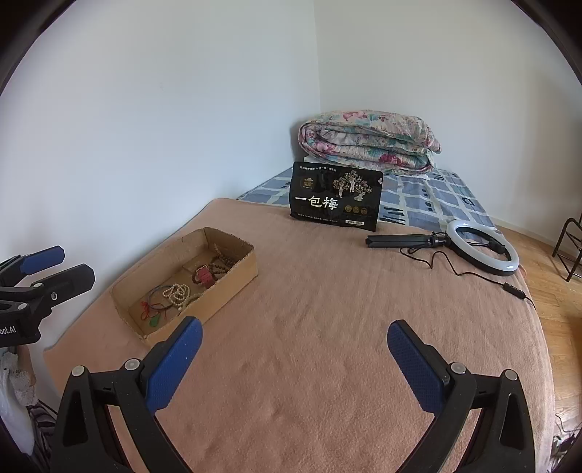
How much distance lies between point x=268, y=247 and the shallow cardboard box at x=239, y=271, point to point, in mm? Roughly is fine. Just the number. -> 144
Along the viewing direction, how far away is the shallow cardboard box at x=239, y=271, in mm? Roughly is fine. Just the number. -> 375
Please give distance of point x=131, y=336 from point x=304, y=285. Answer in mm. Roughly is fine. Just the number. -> 339
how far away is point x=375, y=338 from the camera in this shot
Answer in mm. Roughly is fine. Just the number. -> 298
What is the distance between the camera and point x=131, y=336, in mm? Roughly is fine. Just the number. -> 305
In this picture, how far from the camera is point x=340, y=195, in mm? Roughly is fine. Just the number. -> 541
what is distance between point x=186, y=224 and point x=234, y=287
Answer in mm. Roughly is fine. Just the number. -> 360
